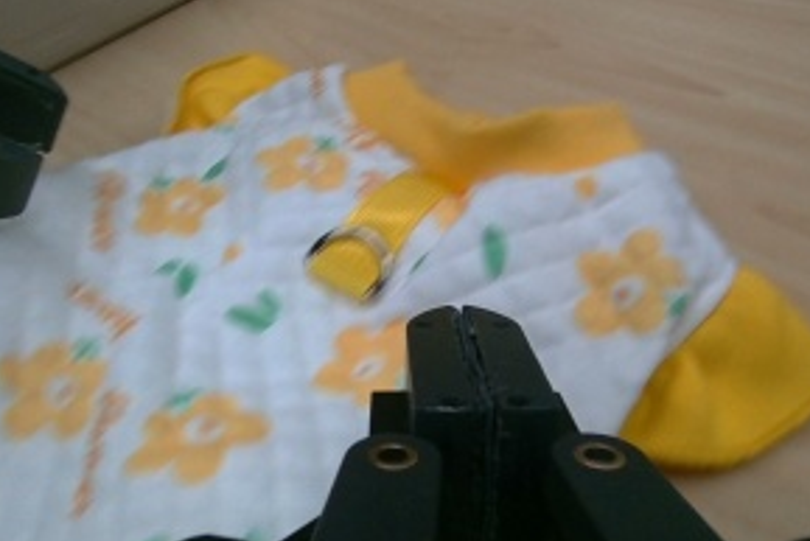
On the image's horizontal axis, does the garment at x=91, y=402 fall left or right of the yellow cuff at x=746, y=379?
Left
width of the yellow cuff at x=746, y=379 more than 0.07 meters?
No
